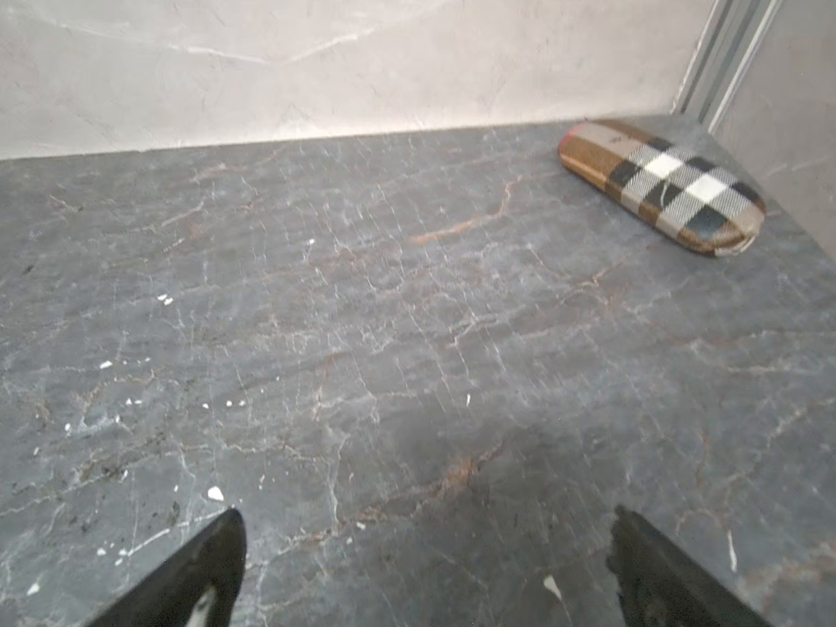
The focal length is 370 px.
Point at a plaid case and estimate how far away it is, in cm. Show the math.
Location: (665, 184)
Endpoints: (576, 125), (753, 240)
Span in pixels = √((753 - 576)² + (240 - 125)²) = 211 px
Real span ≈ 15.8 cm
Distance = focal length × real span / span in pixels = 370 × 15.8 / 211 = 27.7 cm
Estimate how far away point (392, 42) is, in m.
0.36
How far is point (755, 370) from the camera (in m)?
0.21
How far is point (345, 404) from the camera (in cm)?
20.7
